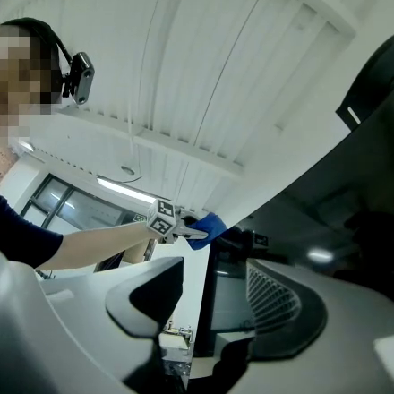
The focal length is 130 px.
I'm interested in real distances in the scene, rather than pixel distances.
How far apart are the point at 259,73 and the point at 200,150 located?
98.6 centimetres

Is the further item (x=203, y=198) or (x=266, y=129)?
(x=203, y=198)

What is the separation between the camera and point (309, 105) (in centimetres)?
70.4

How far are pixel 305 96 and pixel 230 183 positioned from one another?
1411mm

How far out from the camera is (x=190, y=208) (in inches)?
108.64

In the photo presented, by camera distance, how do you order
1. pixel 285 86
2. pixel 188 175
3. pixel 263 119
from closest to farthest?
pixel 285 86
pixel 263 119
pixel 188 175

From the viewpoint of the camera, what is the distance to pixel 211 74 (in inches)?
36.33

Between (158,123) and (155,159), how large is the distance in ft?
1.936

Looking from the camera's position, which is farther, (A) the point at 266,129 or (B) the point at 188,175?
(B) the point at 188,175

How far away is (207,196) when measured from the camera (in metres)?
2.311

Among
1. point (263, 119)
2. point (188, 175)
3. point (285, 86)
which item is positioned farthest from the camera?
point (188, 175)

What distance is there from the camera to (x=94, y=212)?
2.892 m

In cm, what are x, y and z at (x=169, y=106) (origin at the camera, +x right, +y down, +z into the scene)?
(-30.4, -92.4, 125.3)

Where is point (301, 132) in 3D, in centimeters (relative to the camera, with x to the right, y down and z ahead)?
(76.2, -48.9, 76.9)

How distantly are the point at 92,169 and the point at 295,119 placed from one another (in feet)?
11.326

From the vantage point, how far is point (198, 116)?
1277 millimetres

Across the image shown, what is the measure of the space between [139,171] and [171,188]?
0.618 m

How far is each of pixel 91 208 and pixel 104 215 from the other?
0.422 metres

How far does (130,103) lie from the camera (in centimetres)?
127.0

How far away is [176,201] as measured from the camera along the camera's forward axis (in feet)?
8.833

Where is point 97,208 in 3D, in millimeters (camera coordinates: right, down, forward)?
(-2401, 271, 2949)

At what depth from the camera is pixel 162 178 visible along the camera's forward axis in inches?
86.83
